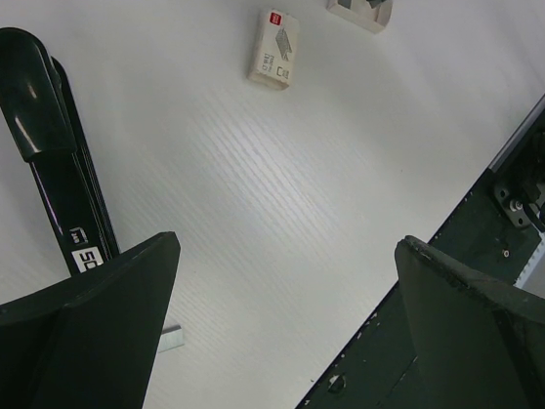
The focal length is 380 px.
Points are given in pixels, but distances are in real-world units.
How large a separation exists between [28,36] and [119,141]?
88mm

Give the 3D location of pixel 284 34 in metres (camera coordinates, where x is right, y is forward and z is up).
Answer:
(0.009, 0.290, 0.131)

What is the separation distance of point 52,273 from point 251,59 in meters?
0.209

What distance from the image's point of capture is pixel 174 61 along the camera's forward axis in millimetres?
276

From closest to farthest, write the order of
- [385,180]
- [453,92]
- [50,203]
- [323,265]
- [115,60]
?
[50,203], [115,60], [323,265], [385,180], [453,92]

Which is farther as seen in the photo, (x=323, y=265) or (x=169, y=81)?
(x=323, y=265)

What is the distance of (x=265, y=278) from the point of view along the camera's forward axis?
30.4 cm

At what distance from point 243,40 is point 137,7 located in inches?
3.12

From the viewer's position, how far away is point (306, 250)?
317 mm

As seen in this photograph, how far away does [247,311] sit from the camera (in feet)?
0.979

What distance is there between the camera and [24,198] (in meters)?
0.242

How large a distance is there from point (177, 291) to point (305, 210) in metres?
0.118

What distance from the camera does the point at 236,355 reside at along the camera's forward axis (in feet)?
0.969

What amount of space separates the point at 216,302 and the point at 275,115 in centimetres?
15.3

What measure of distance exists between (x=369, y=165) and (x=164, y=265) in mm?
248

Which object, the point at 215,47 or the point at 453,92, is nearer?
the point at 215,47

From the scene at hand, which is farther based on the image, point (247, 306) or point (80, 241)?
point (247, 306)

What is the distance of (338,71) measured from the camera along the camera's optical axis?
1.077 feet

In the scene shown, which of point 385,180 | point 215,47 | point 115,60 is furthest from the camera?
point 385,180

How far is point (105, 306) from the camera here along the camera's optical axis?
93mm

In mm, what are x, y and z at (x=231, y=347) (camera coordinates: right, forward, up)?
(-31, 294, -109)

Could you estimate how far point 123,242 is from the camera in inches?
10.40

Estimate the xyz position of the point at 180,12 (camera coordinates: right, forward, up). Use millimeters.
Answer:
(-68, 277, 141)
